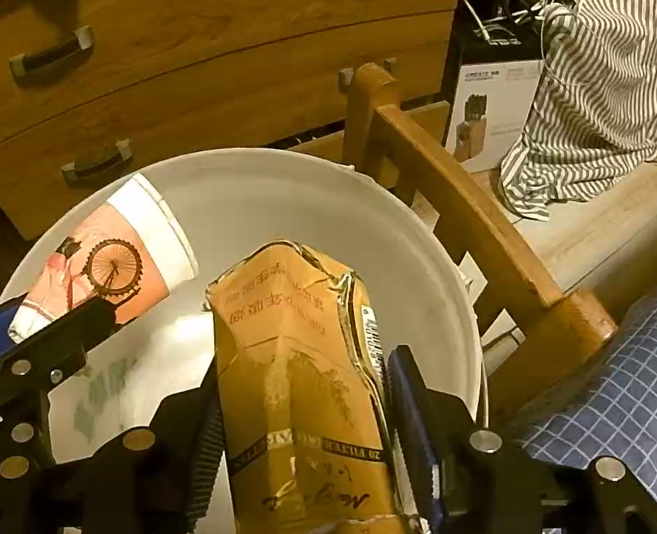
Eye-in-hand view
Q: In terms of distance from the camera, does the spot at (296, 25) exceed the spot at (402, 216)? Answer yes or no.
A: yes
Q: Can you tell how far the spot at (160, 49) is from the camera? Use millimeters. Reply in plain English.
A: It's about 445 mm away.
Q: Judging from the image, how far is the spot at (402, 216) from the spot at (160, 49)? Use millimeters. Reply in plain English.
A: They're about 403 mm apart.
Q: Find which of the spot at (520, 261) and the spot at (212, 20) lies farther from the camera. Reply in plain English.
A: the spot at (212, 20)
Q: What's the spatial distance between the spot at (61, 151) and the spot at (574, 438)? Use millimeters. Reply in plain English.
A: approx 603 mm
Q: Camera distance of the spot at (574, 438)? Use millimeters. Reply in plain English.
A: Roughly 186 mm from the viewpoint.
